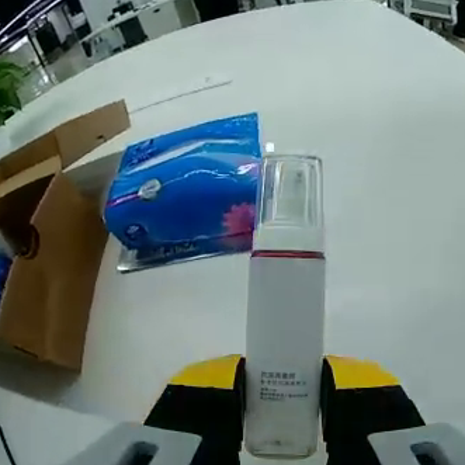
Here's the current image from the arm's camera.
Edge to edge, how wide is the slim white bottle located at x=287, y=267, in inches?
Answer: 1.0 in
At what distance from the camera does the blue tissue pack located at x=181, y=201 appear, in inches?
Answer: 7.9 in
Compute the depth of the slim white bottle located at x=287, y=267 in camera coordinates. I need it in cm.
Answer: 10.4 cm
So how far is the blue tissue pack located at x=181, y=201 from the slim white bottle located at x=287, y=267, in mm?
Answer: 123 mm
